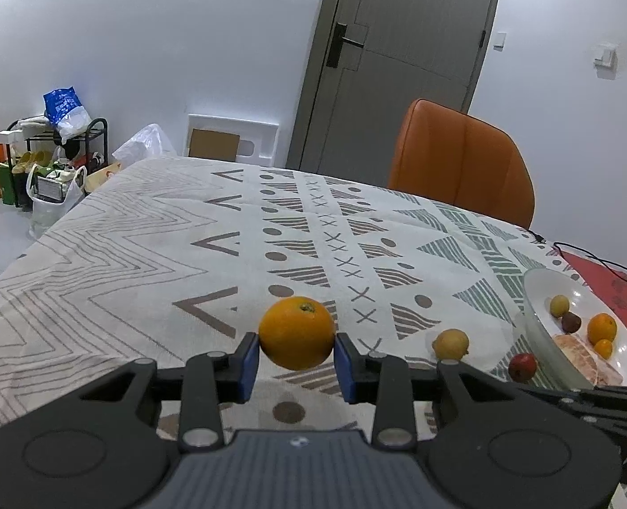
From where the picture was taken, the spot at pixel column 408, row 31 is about 132 cm away.
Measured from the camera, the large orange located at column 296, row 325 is 14 cm away.
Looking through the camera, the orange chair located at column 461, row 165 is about 77 cm away.
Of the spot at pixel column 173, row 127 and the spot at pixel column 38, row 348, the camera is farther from the spot at pixel column 173, row 127.
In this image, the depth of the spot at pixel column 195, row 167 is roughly 42 cm.
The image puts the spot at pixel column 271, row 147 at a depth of 159 cm.
